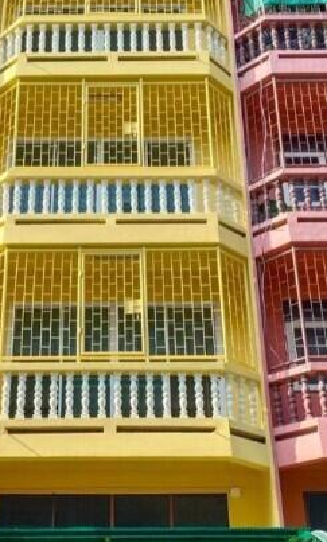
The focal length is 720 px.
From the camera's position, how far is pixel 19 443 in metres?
9.49

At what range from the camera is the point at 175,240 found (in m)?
11.4

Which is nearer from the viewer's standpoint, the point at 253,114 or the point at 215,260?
the point at 215,260

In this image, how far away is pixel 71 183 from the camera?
12008mm

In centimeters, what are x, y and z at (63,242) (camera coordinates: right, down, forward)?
(-155, -43, 1127)

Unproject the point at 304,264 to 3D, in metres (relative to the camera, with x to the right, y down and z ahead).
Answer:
(2.28, -0.09, 12.06)

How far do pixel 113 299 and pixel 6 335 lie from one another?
191 centimetres

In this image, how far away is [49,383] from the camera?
1015cm

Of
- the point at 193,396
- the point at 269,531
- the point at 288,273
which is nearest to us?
the point at 269,531

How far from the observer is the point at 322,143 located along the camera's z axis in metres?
14.1

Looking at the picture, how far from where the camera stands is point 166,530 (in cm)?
853

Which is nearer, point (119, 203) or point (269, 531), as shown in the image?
point (269, 531)

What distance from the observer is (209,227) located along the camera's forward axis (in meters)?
11.6

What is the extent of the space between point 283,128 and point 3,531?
9076mm

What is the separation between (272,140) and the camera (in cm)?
1348

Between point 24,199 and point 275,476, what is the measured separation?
19.1ft

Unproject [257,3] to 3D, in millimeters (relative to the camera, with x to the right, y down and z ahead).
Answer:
(1741, -4999, 14456)

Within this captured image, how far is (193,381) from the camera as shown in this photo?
1034cm

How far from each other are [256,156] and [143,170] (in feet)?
8.09

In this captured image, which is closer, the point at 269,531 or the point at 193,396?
the point at 269,531

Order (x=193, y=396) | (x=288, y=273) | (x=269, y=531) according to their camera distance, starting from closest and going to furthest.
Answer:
(x=269, y=531), (x=193, y=396), (x=288, y=273)

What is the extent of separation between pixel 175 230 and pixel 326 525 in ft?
16.4

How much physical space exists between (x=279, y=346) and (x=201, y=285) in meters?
1.69
